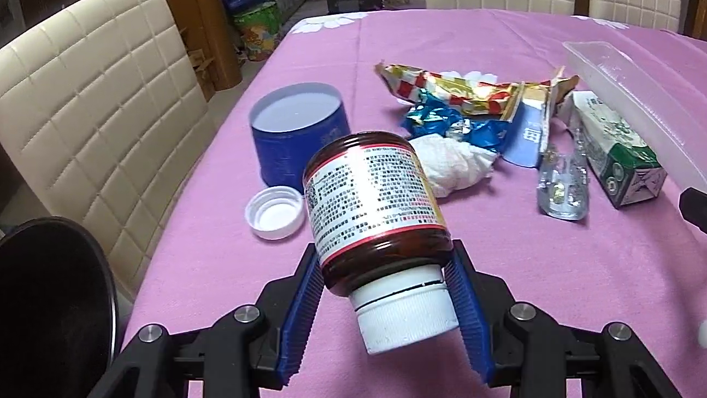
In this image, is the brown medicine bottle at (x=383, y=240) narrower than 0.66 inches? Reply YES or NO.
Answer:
NO
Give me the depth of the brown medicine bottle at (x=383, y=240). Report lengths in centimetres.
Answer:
about 9.2 centimetres
